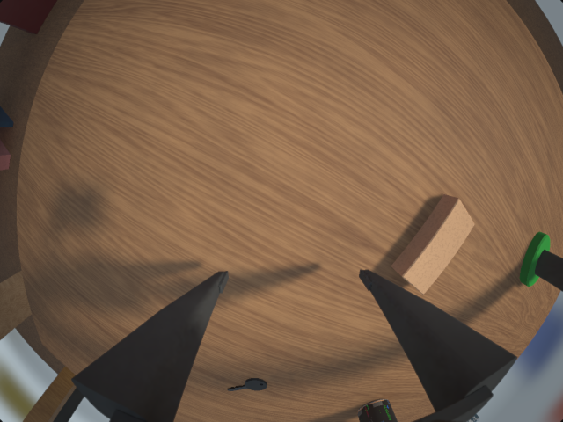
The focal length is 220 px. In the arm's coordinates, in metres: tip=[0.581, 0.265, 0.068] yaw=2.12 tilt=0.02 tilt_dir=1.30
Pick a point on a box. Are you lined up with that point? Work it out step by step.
Box: at (435, 243)
Where the gripper would land: (292, 259)
Gap right in the image ≈ 0.110 m
Gap up in the image ≈ 0.016 m
Image right, in the arm's axes = (cos(yaw), sin(yaw)) = (cos(2.12), sin(2.12)) = (-0.522, 0.853)
Image up, in the arm's axes = (-sin(yaw), cos(yaw)) = (-0.853, -0.522)
Move = gap right × image right + gap up × image up = 0.110 × (-0.522, 0.853) + 0.016 × (-0.853, -0.522) = (-0.071, 0.085) m
Target = tip + move = (0.581, 0.265) + (-0.071, 0.085) = (0.510, 0.350) m
Distance to move = √((-0.071)² + 0.085²) = 0.111 m
Lined up (within 0.02 m)? 0.111 ≥ 0.02, so no
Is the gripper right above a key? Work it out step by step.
Key: at (251, 385)
Where the gripper would land: (292, 259)
Gap right in the image ≈ -0.042 m
Gap up in the image ≈ -0.166 m
Image right, in the arm's axes = (cos(yaw), sin(yaw)) = (cos(2.12), sin(2.12)) = (-0.522, 0.853)
Image up, in the arm's axes = (-sin(yaw), cos(yaw)) = (-0.853, -0.522)
Move = gap right × image right + gap up × image up = -0.042 × (-0.522, 0.853) + (-0.166) × (-0.853, -0.522) = (0.164, 0.051) m
Target = tip + move = (0.581, 0.265) + (0.164, 0.051) = (0.745, 0.316) m
Distance to move = √(0.164² + 0.051²) = 0.172 m
Lined up (within 0.02 m)? 0.172 ≥ 0.02, so no
